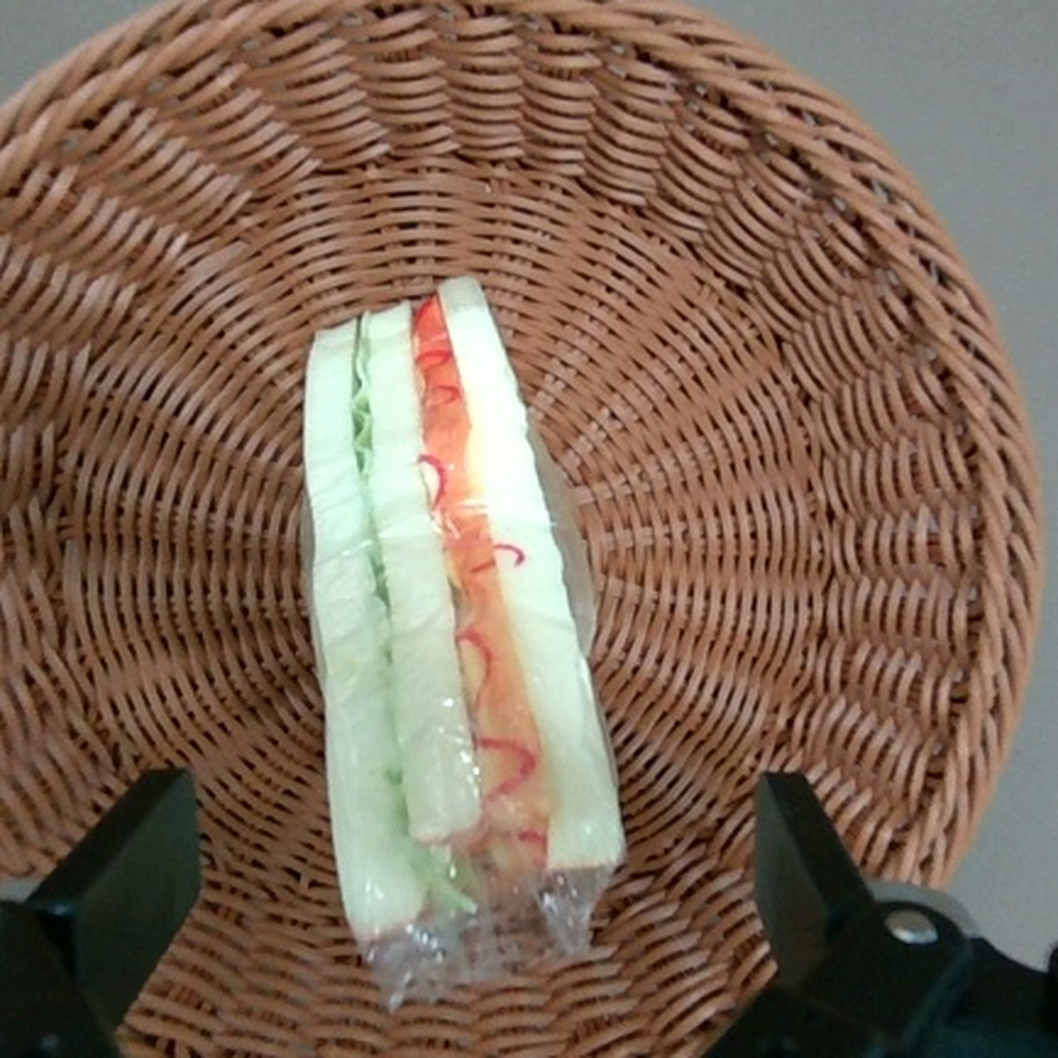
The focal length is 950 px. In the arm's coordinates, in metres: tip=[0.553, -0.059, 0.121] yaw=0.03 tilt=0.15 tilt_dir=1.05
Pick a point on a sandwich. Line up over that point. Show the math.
Sandwich: pixel (455, 631)
Going straight down, the gripper lands at: (483, 787)
Offset right in the picture ≈ -0.004 m
Offset up in the picture ≈ 0.024 m
Picture right, in the arm's axes = (cos(yaw), sin(yaw)) = (cos(0.03), sin(0.03)) = (1.000, 0.030)
Picture up, in the arm's axes = (-sin(yaw), cos(yaw)) = (-0.030, 1.000)
Move = offset right × picture right + offset up × picture up = -0.004 × (1.000, 0.030) + 0.024 × (-0.030, 1.000) = (-0.005, 0.024) m
New position = tip + move = (0.553, -0.059) + (-0.005, 0.024) = (0.548, -0.035) m
Length of the move = √((-0.005)² + 0.024²) = 0.025 m
Lined up to begin with (within 0.02 m)? 0.025 ≥ 0.02, so no
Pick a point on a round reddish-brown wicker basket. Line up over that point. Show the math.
Round reddish-brown wicker basket: pixel (59, 375)
Going straight down, the gripper lands at: (483, 787)
Offset right in the picture ≈ -0.110 m
Offset up in the picture ≈ 0.079 m
Picture right, in the arm's axes = (cos(yaw), sin(yaw)) = (cos(0.03), sin(0.03)) = (1.000, 0.030)
Picture up, in the arm's axes = (-sin(yaw), cos(yaw)) = (-0.030, 1.000)
Move = offset right × picture right + offset up × picture up = -0.110 × (1.000, 0.030) + 0.079 × (-0.030, 1.000) = (-0.112, 0.076) m
New position = tip + move = (0.553, -0.059) + (-0.112, 0.076) = (0.441, 0.017) m
Length of the move = √((-0.112)² + 0.076²) = 0.135 m
Lined up to begin with (within 0.02 m)? 0.135 ≥ 0.02, so no
